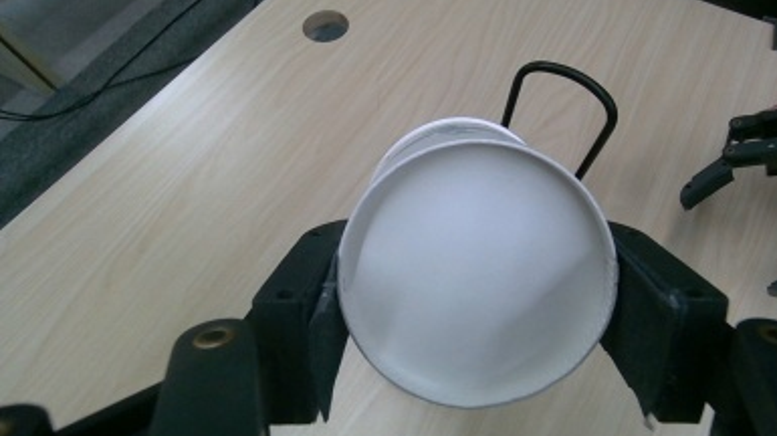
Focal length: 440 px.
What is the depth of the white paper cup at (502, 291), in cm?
8.3
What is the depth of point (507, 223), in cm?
8.3
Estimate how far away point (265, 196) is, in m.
0.371
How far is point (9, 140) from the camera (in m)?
1.180
